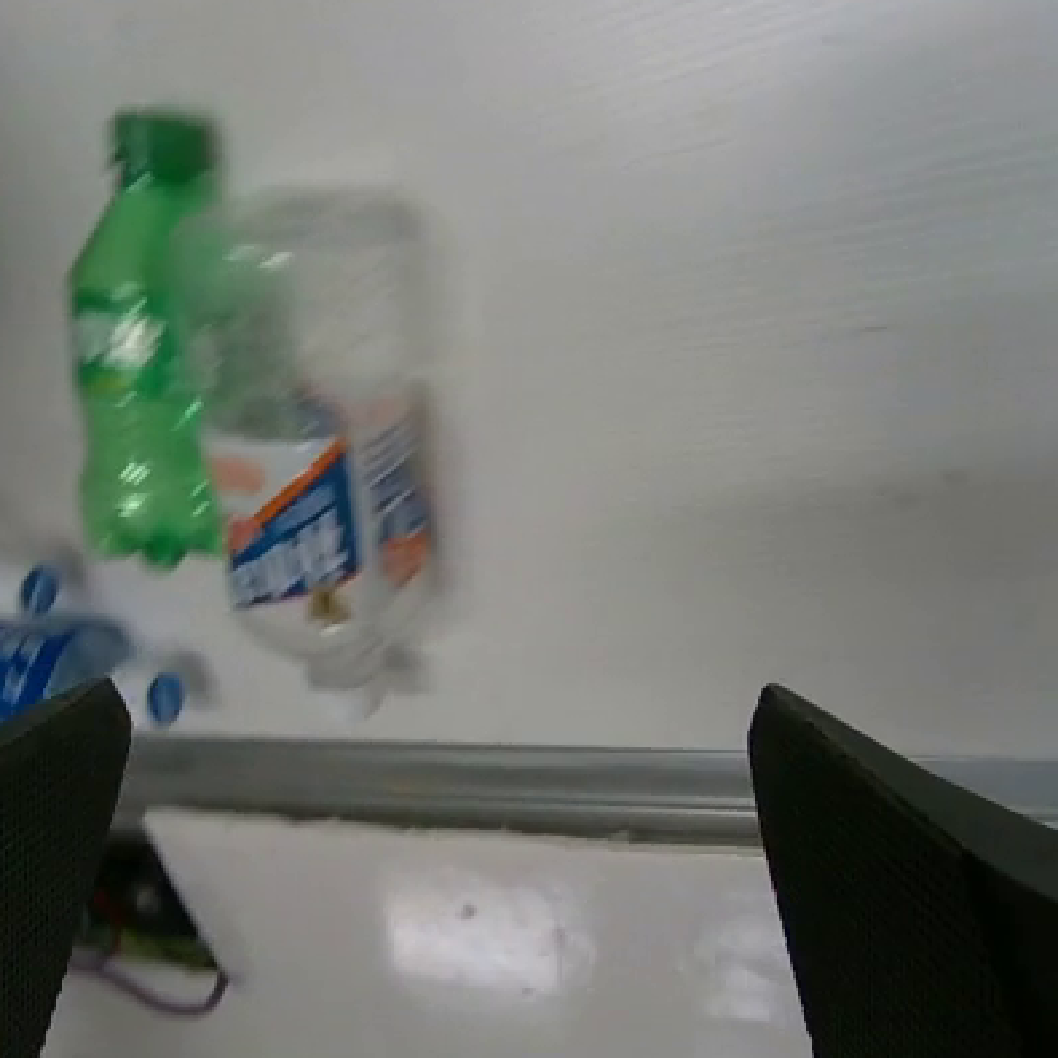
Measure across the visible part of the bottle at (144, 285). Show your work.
True size: about 16.0 cm
Endpoints: (144, 111), (144, 558)
Size in pixels = 558 - 111 = 447 px
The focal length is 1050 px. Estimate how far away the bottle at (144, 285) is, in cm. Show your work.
Distance = focal length * true size / size in pixels = 1050 * 16.0 / 447 = 37.6 cm
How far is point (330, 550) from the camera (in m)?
0.360
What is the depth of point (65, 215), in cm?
41.0
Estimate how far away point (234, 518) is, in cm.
36.5
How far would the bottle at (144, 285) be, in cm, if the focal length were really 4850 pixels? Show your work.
Distance = focal length * true size / size in pixels = 4850 * 16.0 / 447 = 173.6 cm
